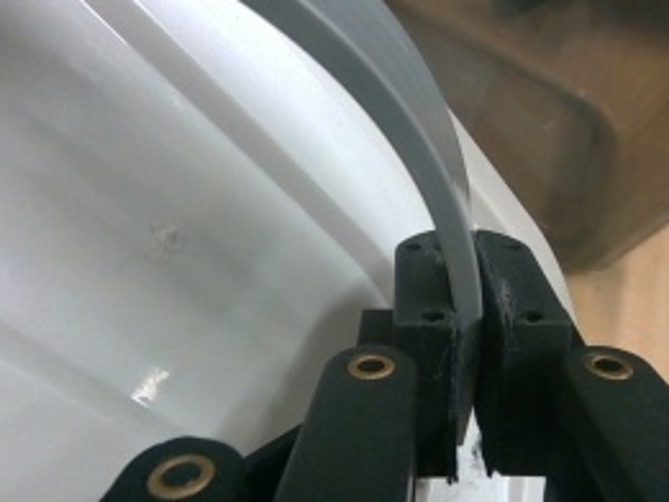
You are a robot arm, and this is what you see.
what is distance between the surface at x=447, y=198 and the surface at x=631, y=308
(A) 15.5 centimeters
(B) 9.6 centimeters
(A)
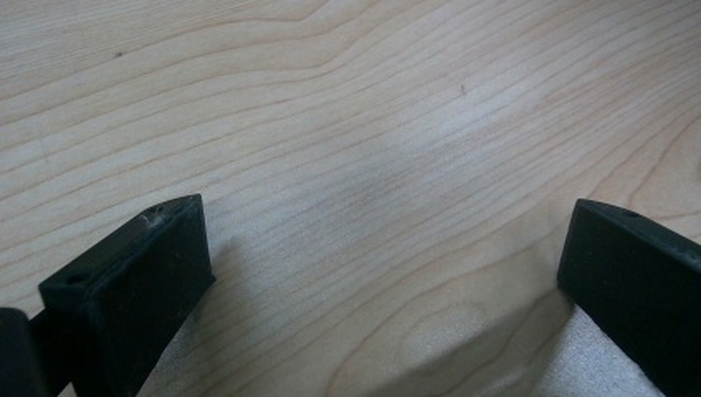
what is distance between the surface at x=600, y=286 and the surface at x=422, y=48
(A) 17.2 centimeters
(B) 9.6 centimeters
(B)
